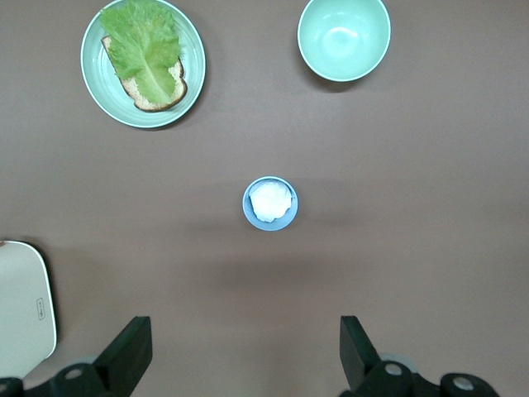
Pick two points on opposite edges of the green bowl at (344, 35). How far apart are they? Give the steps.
Physical span ≈ 13.4 cm
Opposite edges: (297, 40), (389, 40)
Span in pixels = 389 - 297 = 92 px
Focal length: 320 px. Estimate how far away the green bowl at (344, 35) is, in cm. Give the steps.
Distance from the camera = focal length × physical span / span in pixels = 320 × 13.4 / 92 = 46.6 cm
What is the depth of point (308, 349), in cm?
60.8
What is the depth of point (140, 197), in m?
0.57
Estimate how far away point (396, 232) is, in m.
0.57
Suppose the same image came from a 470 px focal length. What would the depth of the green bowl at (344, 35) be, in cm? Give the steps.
Distance from the camera = focal length × physical span / span in pixels = 470 × 13.4 / 92 = 68.5 cm
